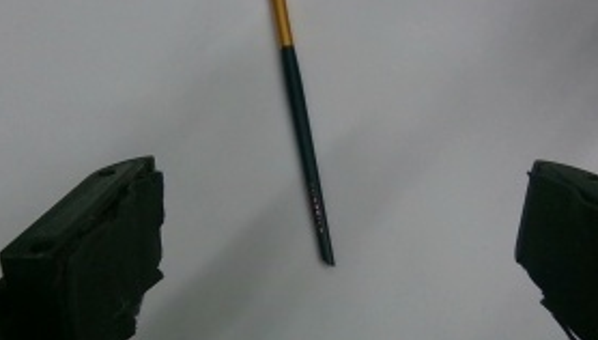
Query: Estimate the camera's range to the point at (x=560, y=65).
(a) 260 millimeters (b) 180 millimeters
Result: (a) 260 millimeters
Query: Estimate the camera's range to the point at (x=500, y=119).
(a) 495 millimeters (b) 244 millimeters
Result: (b) 244 millimeters
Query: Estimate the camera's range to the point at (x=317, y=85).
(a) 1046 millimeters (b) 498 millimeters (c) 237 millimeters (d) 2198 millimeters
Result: (c) 237 millimeters
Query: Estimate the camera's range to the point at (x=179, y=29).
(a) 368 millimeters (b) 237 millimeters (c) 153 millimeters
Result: (b) 237 millimeters
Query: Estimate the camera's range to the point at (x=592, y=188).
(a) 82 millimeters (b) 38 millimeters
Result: (a) 82 millimeters
